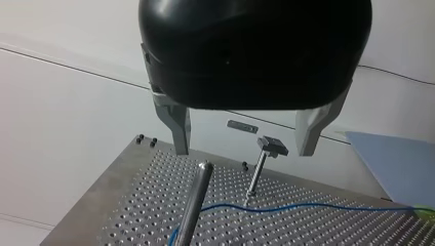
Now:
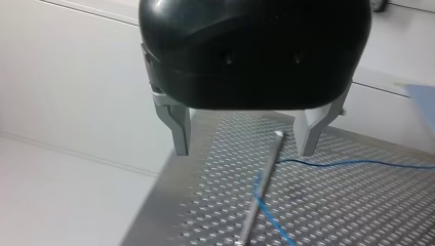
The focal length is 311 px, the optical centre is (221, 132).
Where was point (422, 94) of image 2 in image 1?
[361, 141]
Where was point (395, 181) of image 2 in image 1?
[345, 228]
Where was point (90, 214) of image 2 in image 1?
out of view
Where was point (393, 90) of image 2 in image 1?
[334, 137]
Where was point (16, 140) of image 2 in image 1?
out of view
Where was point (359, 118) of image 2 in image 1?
[304, 164]
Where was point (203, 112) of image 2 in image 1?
[133, 149]
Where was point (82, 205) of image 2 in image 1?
out of view
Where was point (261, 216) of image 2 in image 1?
out of view
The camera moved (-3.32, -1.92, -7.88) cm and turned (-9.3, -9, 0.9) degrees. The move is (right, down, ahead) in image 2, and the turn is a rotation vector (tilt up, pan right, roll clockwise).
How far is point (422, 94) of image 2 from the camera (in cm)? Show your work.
In image 1: (361, 141)
Lens distortion: small
With the camera's turn undone = (361, 141) rotated by (9.3, 9, -0.9) degrees = (426, 86)
Shift in y = 86 - 94 = -8 px, too small to triangulate
Depth by eye: about 116.2 cm
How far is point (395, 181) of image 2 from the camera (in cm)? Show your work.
In image 1: (345, 228)
Lens distortion: small
With the camera's turn undone = (345, 228) rotated by (9.3, 9, -0.9) degrees = (401, 178)
Shift in x = 401 - 395 = 6 px, too small to triangulate
Depth by eye: about 60.8 cm
